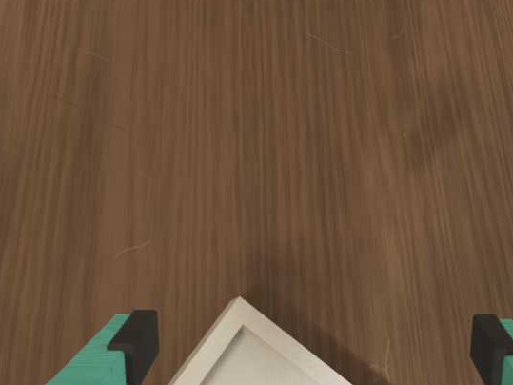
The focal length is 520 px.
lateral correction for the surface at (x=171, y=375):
2.2 inches left.
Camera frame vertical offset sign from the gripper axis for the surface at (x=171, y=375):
Down.
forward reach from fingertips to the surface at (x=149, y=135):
3.8 inches.
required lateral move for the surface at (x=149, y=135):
Left.
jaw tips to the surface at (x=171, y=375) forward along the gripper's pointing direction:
2.0 inches.
